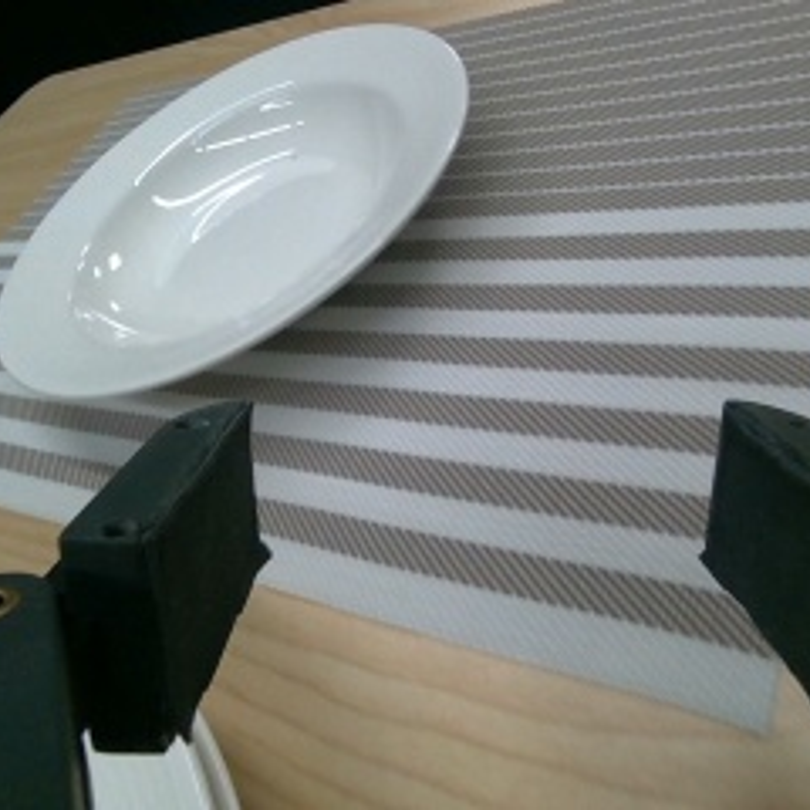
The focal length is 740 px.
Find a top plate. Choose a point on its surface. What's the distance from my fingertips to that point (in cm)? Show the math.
Where the fingertips would meet: pixel (481, 447), depth ≈ 11.2 cm
Top plate: pixel (264, 183), depth ≈ 33.7 cm
Forward = object depth - fingertip depth = 33.7 - 11.2 = 22.5 cm
Right of the fingertips ≈ -8.2 cm
Down from the fingertips ≈ -10.8 cm
Distance = sqrt(forward^2 + right^2 + down^2) = sqrt(22.5^2 + (-8.2)^2 + (-10.8)^2) = 26.3 cm
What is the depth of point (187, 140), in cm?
34.9
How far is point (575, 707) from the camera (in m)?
0.157
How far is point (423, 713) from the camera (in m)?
0.169
